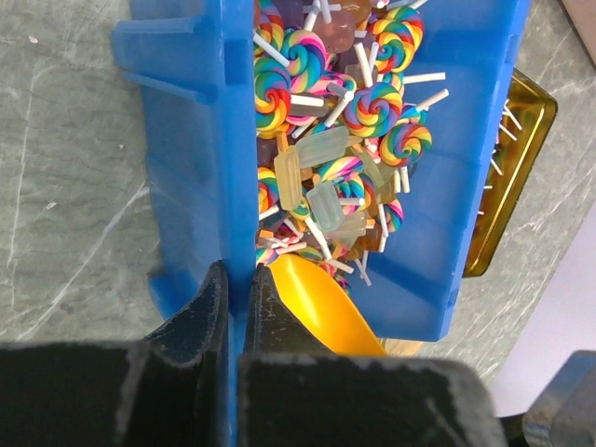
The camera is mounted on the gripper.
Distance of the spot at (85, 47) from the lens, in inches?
7.0in.
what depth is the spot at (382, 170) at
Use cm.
Estimated at 23.8cm.
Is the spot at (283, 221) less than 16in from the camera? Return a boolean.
true
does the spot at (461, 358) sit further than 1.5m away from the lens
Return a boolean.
false
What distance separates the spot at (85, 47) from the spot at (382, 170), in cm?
About 16.7cm apart.
